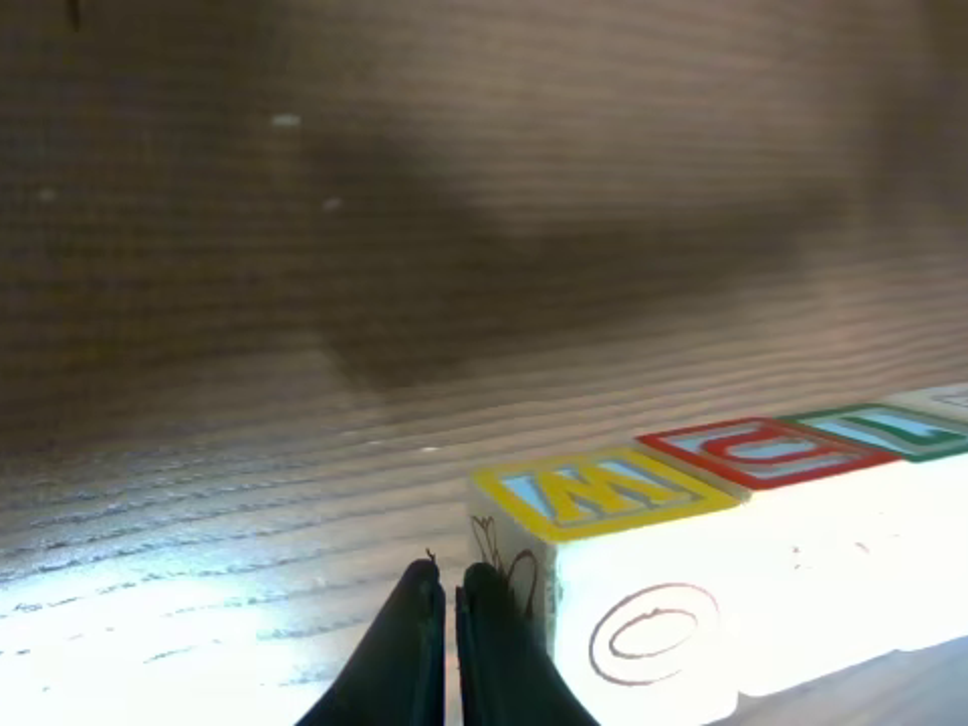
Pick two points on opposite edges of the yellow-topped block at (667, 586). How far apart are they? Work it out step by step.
Real span ≈ 3.7 cm
Endpoints: (511, 586), (779, 586)
Apparent span = 779 − 511 = 268 px
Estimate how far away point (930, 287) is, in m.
0.252
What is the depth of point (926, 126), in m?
0.239
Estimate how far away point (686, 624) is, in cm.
8.5
